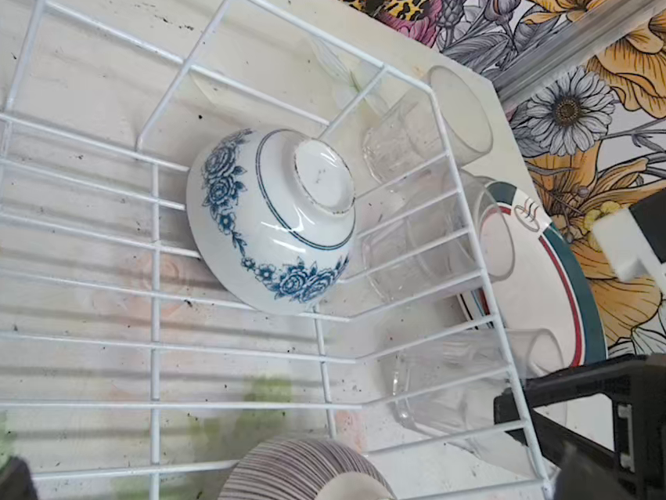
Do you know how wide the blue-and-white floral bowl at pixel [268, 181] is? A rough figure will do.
about 4in

